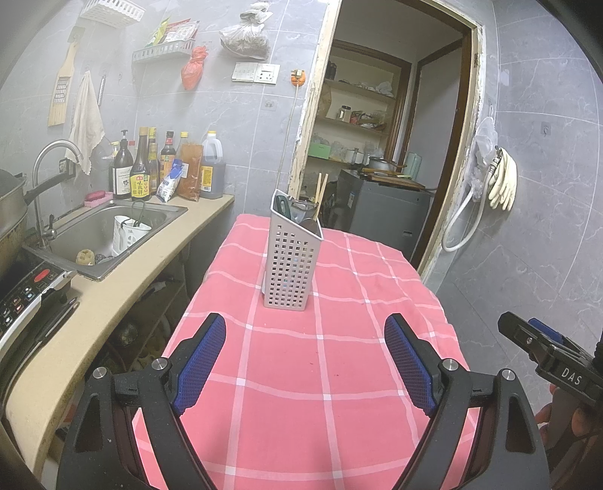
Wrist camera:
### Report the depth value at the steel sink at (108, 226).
Approx. 58 cm.

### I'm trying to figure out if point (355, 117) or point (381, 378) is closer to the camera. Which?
Point (381, 378).

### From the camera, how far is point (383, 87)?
Approx. 162 cm.

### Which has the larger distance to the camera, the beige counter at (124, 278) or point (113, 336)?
Point (113, 336).

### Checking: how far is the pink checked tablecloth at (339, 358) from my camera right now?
Approx. 30 cm.

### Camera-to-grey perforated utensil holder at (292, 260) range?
Approx. 33 cm.

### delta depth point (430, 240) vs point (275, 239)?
Approx. 70 cm.

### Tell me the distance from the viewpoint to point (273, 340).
Approx. 31 cm.

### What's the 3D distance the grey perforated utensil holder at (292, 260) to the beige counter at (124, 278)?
Approx. 31 cm.

